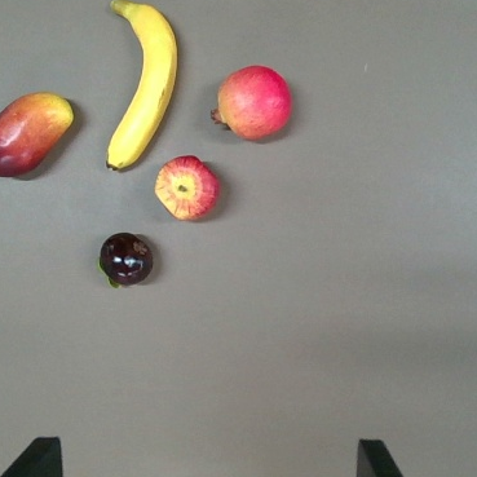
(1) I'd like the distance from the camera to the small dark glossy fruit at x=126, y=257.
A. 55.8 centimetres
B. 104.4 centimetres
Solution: A
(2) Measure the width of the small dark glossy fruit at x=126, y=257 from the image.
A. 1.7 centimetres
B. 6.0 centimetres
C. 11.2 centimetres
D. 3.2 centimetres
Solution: B
